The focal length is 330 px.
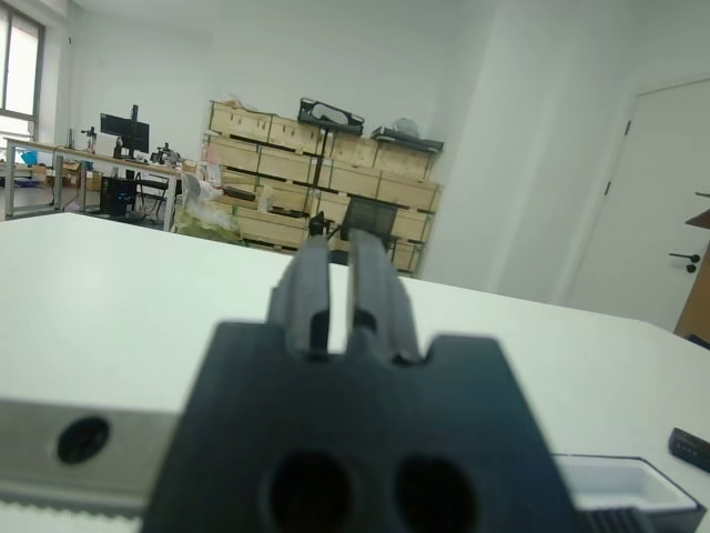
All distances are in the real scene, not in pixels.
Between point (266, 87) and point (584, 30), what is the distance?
2.959m

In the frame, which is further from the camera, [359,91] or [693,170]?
[359,91]

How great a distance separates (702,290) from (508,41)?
236.8 cm

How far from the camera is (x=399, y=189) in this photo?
3212mm

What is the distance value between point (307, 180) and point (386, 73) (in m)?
1.418

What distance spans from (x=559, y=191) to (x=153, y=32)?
448.5 cm

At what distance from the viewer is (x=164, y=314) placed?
1.116 ft

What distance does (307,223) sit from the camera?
123.00 inches

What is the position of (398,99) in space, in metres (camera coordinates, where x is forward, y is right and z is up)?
(3.467, 0.637, 1.794)

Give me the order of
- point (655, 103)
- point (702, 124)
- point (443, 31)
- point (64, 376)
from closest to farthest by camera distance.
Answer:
point (64, 376) → point (702, 124) → point (655, 103) → point (443, 31)

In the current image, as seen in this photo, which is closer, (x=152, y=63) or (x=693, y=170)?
(x=693, y=170)

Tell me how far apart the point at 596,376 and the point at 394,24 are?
3.930 m

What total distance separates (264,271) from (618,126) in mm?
3673

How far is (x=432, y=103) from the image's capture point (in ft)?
11.458

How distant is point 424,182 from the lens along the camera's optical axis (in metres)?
3.200

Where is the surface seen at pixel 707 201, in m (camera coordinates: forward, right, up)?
(2.007, 2.374, 0.432)

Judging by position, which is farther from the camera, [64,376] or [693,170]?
[693,170]

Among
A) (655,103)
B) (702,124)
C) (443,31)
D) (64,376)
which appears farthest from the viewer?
(443,31)

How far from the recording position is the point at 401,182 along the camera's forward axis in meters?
3.201

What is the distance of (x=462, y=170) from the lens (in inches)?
117.33

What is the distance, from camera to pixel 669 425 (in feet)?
1.052

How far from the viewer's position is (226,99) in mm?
3414

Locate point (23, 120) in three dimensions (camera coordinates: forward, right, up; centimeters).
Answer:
(376.8, -375.0, 176.4)
